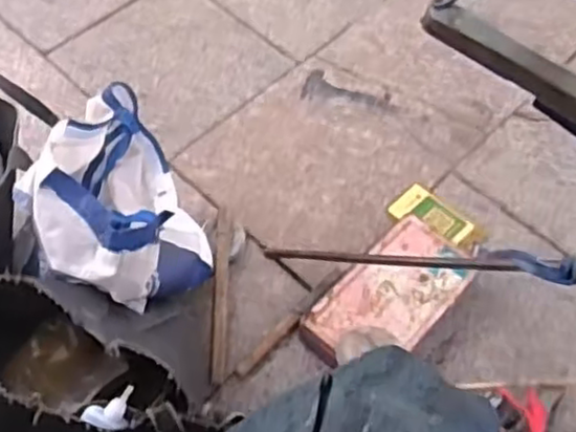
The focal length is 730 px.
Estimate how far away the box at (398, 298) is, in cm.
92.4
